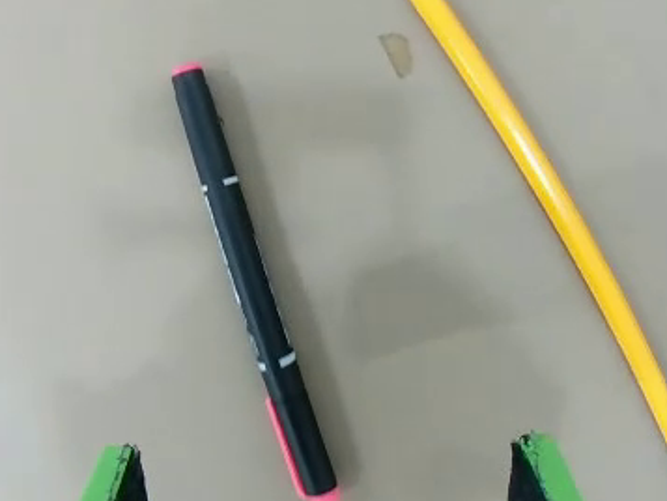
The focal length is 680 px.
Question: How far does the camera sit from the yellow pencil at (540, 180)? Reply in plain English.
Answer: The yellow pencil at (540, 180) is at a depth of 18 cm.

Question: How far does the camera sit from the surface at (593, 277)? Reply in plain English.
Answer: The surface at (593, 277) is at a depth of 18 cm.

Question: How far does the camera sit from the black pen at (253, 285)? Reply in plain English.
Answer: The black pen at (253, 285) is at a depth of 18 cm.

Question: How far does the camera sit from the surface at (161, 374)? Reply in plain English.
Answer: The surface at (161, 374) is at a depth of 20 cm.

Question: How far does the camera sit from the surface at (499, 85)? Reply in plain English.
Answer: The surface at (499, 85) is at a depth of 17 cm.

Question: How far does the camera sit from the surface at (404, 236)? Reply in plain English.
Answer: The surface at (404, 236) is at a depth of 19 cm.

